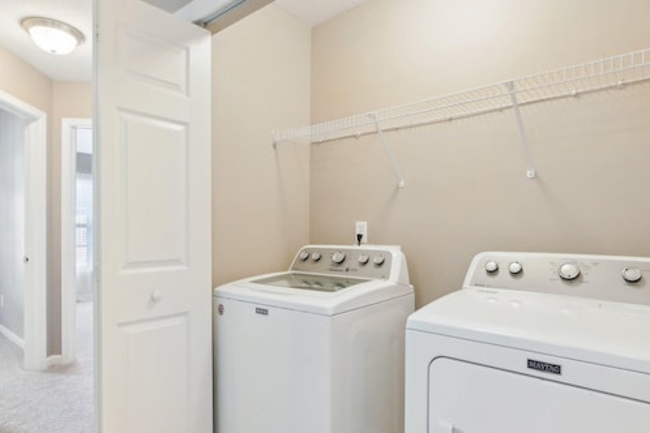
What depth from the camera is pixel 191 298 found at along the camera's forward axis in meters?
1.63

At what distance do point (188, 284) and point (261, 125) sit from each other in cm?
99

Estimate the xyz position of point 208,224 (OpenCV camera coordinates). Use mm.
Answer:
(-514, 41, 1708)

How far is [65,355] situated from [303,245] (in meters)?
2.42

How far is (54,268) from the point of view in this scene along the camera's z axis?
125 inches

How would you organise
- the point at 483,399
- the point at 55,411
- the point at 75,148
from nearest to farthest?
the point at 483,399 < the point at 55,411 < the point at 75,148

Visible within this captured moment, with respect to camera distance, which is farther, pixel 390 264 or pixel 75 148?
pixel 75 148

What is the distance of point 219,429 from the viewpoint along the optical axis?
1710 mm

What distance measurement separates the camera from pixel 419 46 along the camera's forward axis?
2064 mm

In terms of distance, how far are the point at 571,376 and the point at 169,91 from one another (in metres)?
1.65

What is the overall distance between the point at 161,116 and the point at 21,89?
209 centimetres

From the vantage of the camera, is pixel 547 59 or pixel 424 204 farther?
pixel 424 204

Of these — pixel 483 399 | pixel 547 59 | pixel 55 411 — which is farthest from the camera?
pixel 55 411

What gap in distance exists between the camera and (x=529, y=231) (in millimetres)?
1696

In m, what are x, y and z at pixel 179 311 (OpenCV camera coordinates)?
(-0.60, 0.39, 1.59)

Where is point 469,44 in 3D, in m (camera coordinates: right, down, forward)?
(0.68, -0.81, 1.91)

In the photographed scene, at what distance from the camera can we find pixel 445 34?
1.98 meters

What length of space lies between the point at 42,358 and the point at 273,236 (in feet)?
7.73

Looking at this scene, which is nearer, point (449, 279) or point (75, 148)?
point (449, 279)

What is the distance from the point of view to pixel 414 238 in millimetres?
2029

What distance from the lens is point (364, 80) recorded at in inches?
89.2

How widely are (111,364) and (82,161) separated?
5.69m

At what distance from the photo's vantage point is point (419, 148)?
204 centimetres
